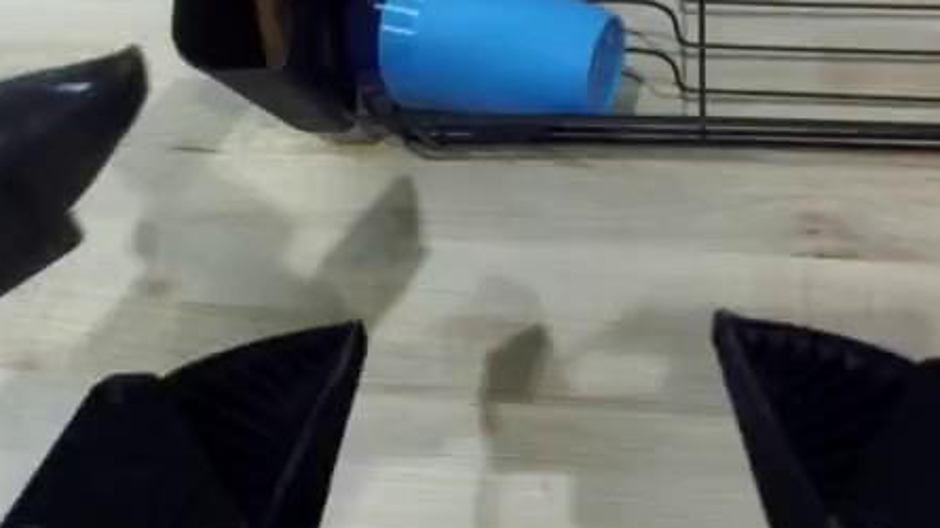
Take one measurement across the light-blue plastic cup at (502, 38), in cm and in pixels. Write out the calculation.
Actual size ≈ 11.9 cm
Opposite edges: (372, 32), (623, 45)
Apparent size = √((623 − 372)² + (45 − 32)²) = 251 px
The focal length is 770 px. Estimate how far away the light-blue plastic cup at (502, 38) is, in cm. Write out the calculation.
Distance from the camera = focal length × actual size ÷ apparent size = 770 × 11.9 ÷ 251 = 36.5 cm
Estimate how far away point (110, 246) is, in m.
0.455
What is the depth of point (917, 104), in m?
0.442
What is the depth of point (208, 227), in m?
0.453
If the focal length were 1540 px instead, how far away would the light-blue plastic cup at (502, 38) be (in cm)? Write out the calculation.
Distance from the camera = focal length × actual size ÷ apparent size = 1540 × 11.9 ÷ 251 = 73.0 cm
